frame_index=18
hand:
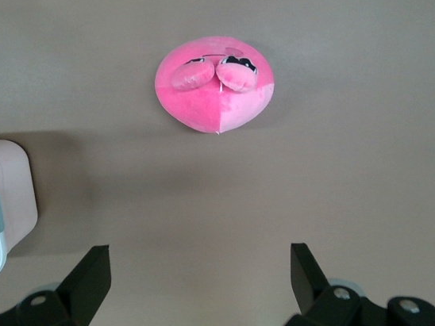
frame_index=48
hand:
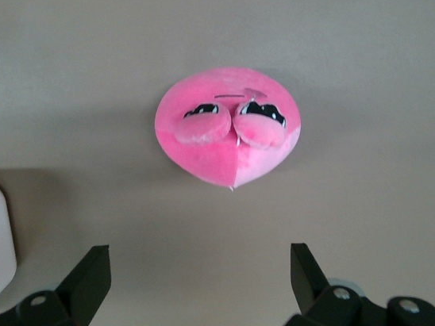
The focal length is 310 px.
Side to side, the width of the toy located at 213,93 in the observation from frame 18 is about 18 cm.
